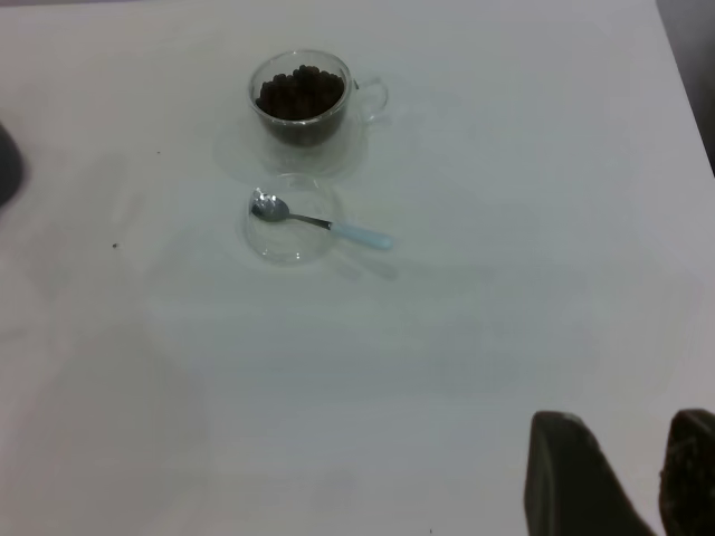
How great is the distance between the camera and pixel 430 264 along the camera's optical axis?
1.802ft

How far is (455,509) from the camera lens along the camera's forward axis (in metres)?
0.449

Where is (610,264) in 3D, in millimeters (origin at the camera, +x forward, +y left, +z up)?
(539, -204, 8)

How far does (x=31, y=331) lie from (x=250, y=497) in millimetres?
225

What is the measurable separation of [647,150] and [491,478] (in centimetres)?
32.5

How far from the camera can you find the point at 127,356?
52.2 cm

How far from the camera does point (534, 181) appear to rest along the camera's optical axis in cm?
58.7

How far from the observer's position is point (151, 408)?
0.500m

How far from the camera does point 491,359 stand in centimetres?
50.3

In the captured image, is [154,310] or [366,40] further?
[366,40]

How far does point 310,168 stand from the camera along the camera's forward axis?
24.02 inches

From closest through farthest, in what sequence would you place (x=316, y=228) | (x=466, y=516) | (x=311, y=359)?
(x=466, y=516), (x=311, y=359), (x=316, y=228)

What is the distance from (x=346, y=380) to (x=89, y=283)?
23.0cm

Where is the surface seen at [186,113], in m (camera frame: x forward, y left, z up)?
(0.654, 0.159, 0.154)

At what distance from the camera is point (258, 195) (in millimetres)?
592

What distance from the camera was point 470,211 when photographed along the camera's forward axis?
574 mm

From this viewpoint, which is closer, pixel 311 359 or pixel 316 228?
pixel 311 359

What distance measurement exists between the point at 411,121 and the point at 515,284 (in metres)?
0.193

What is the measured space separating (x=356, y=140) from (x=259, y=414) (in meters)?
0.271

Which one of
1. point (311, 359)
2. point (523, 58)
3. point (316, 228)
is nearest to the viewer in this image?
point (311, 359)

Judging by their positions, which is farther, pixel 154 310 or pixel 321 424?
pixel 154 310

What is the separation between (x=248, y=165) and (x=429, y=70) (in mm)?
202

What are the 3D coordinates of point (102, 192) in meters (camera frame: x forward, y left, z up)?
(0.609, 0.222, 0.073)
